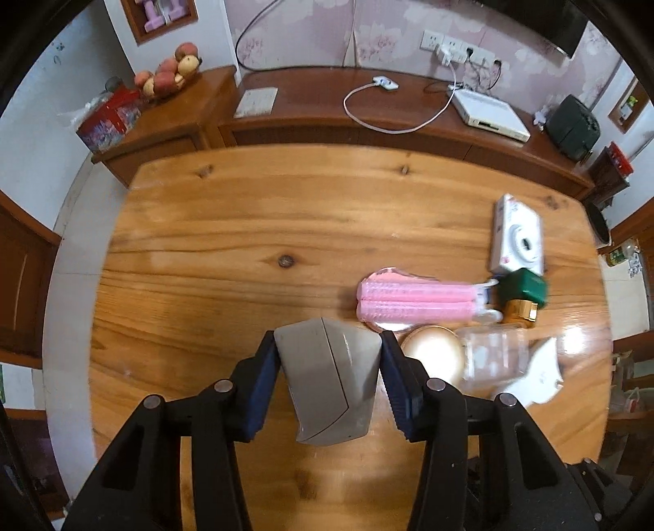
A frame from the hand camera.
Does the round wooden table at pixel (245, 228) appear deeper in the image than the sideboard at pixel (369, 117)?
No
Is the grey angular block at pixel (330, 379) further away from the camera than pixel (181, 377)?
No
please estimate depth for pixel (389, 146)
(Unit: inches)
29.1 inches
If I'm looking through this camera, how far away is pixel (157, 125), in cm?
51.4 centimetres
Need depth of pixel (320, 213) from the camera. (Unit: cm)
20.8 centimetres
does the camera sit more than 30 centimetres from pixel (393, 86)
Yes
